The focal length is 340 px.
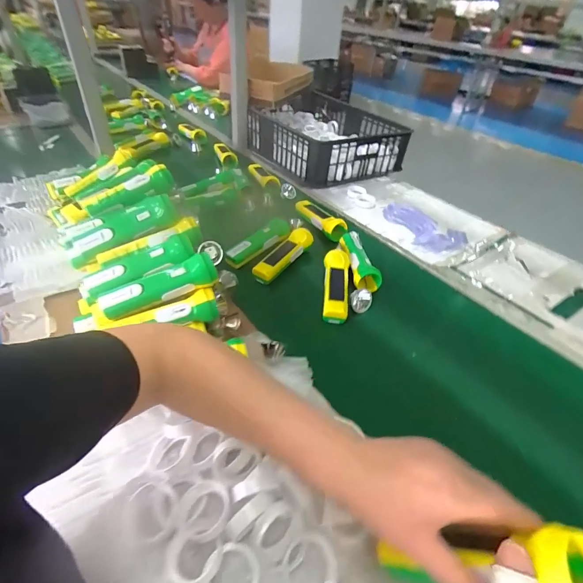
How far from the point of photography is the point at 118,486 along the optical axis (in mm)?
377

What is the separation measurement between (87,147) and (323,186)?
0.920m

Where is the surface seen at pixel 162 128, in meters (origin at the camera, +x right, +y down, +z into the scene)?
(-0.509, -0.646, 1.362)

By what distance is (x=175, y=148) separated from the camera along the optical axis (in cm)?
134.7

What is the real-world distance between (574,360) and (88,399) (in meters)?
0.713

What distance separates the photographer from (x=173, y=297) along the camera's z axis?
1.639ft

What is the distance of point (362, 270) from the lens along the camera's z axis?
0.675 metres

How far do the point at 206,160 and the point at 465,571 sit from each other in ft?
4.685

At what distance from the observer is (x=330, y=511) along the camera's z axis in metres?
0.354

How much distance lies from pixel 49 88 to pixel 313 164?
1.272 metres

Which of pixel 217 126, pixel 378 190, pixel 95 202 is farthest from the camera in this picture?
pixel 217 126

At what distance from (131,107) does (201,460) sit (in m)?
1.589

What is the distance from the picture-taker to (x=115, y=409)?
0.279 metres

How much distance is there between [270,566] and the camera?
33.4 centimetres

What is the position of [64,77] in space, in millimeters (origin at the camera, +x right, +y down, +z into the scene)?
(-1189, -1122, 1805)

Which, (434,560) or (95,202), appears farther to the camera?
(95,202)

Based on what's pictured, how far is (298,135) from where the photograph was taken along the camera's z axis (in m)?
1.004

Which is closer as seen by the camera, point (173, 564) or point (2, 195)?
point (173, 564)

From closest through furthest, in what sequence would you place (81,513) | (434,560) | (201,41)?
(434,560)
(81,513)
(201,41)

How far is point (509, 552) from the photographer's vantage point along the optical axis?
20.8cm

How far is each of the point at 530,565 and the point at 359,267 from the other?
53.2 cm

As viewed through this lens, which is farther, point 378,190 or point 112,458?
point 378,190

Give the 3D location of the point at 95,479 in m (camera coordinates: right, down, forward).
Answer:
(-0.218, 0.210, 0.383)
